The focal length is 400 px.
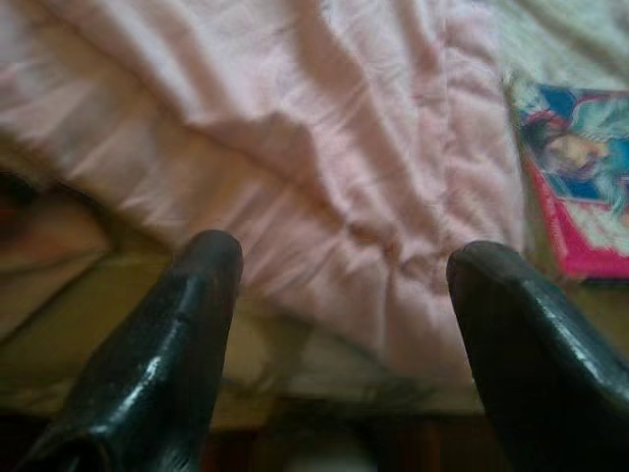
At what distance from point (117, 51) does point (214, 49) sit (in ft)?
0.154

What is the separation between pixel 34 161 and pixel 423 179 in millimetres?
178

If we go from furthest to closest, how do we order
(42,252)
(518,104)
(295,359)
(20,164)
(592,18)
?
(592,18)
(518,104)
(295,359)
(42,252)
(20,164)

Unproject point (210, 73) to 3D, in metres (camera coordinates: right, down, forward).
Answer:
(-0.049, -0.075, 0.181)

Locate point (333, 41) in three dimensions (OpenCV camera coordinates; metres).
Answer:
(0.009, -0.114, 0.230)

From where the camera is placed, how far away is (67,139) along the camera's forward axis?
0.149 metres

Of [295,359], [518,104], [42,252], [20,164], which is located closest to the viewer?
[20,164]

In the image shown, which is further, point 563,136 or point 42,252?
point 563,136

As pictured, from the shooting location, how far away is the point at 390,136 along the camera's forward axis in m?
0.219

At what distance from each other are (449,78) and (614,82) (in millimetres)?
172

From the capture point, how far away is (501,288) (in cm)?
7.4

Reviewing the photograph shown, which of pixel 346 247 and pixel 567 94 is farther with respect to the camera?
pixel 567 94

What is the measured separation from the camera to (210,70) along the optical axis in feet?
0.596

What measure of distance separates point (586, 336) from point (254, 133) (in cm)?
15.5

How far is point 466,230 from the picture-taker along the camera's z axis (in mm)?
209

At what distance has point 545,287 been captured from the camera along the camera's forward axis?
7.0cm

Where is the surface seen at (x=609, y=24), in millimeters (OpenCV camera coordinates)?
(261, -192, 354)

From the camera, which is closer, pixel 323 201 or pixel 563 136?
pixel 323 201

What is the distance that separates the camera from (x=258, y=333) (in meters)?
0.203

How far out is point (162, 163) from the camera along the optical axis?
17.1cm

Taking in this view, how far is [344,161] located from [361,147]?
1.6 cm

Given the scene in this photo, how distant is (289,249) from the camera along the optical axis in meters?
0.190

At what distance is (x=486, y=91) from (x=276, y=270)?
179mm
